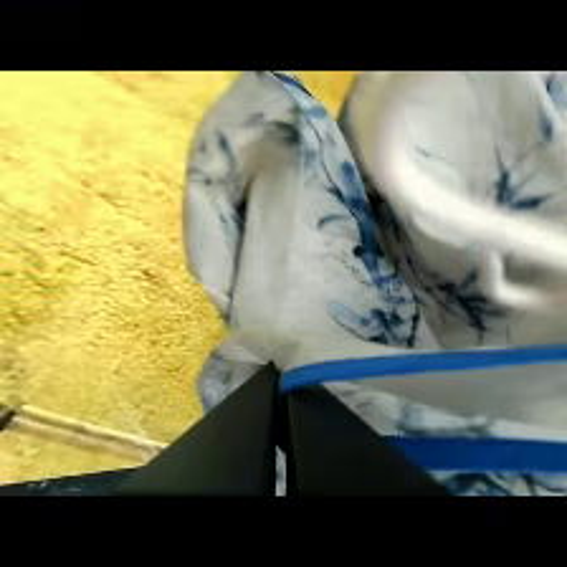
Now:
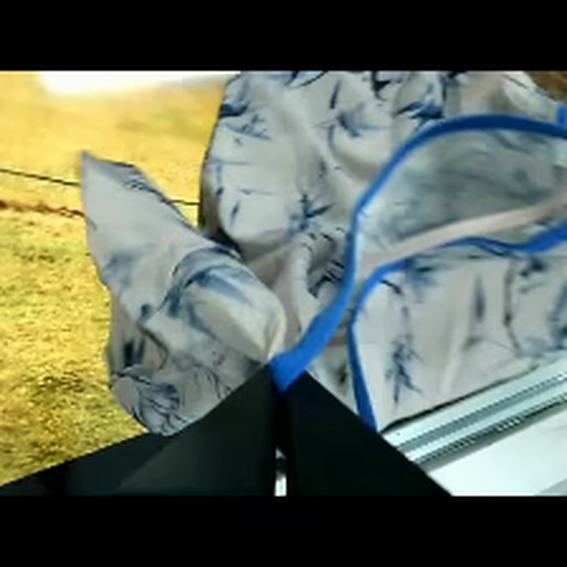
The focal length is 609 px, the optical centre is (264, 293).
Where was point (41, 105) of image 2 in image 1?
out of view
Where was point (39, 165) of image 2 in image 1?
out of view
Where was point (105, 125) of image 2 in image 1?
out of view
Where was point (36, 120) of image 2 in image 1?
out of view
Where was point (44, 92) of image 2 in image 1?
out of view
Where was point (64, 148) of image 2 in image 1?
out of view
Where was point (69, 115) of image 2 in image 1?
out of view
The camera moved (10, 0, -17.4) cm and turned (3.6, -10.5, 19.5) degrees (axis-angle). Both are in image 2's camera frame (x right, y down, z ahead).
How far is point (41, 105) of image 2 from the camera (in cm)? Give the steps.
Same point in image 1: out of view, so can't triangulate
Depth ≈ 39.8 cm
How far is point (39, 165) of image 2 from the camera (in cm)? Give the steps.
Same point in image 1: out of view, so can't triangulate
Depth ≈ 39.7 cm
